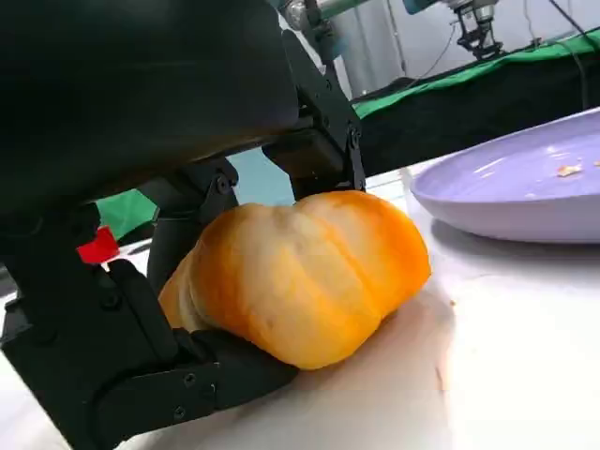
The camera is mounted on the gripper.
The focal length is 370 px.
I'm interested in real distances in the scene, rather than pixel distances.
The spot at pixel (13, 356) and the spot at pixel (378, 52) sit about 210.9 cm from each other.
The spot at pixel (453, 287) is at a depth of 14.5 cm.
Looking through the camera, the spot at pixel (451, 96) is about 74.3 cm away.
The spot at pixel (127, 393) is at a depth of 7.5 cm.
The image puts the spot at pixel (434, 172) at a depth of 24.5 cm.
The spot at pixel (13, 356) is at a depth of 6.4 cm.
